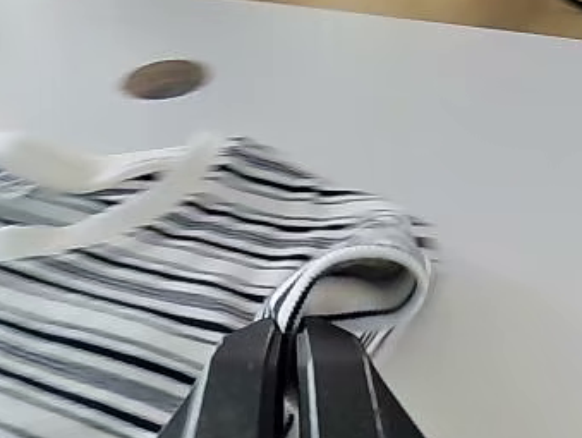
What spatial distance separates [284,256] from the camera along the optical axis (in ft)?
0.559

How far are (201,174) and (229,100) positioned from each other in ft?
0.262

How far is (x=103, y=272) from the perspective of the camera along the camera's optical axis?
0.588 feet

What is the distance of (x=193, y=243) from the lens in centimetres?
18.6

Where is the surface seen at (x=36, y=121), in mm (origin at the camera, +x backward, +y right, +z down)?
(-277, -129, -48)

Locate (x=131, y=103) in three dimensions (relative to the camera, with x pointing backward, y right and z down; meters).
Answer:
(-0.285, -0.083, -0.058)

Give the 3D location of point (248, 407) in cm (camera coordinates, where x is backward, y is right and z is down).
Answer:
(-6.6, -0.6, 2.5)

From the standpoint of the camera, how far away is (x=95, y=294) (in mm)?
171

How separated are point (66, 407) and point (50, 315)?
38 mm

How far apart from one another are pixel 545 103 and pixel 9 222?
0.239 meters

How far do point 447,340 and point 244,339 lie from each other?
8.4cm

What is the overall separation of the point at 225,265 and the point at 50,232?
0.071 meters

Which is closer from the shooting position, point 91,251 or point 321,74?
point 91,251

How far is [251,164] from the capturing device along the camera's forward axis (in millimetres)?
217

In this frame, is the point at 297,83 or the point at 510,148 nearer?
the point at 510,148

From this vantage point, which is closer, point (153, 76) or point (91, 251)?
point (91, 251)

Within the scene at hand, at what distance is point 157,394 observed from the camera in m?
0.139

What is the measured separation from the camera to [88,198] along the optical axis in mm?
210

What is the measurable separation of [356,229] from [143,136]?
0.427 feet

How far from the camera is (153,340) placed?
148 millimetres

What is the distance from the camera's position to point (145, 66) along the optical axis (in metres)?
0.318
